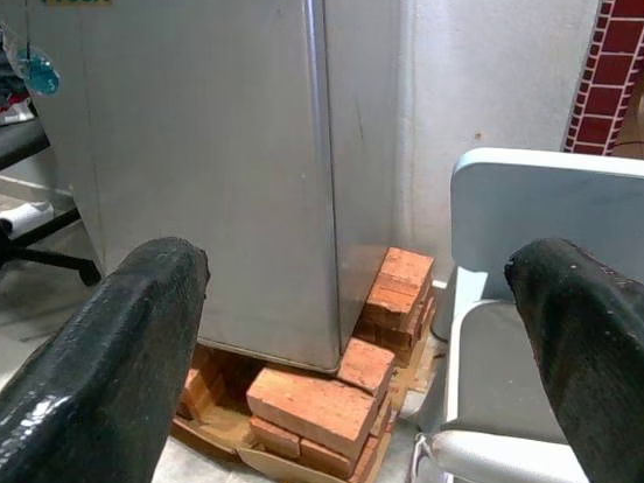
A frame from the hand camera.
The camera sees point (x=496, y=250) at a depth of 0.61 metres.
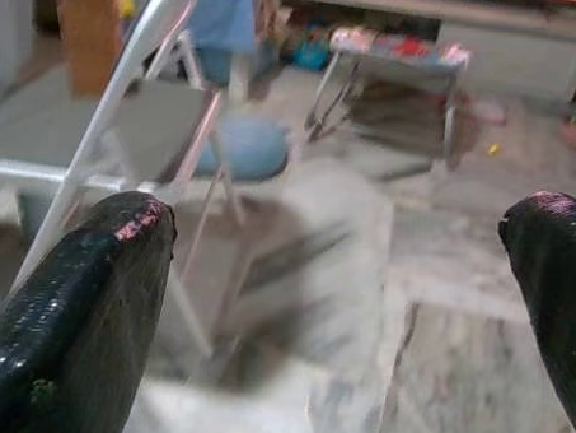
The camera sees point (x=253, y=310) at a depth of 1.14 metres.
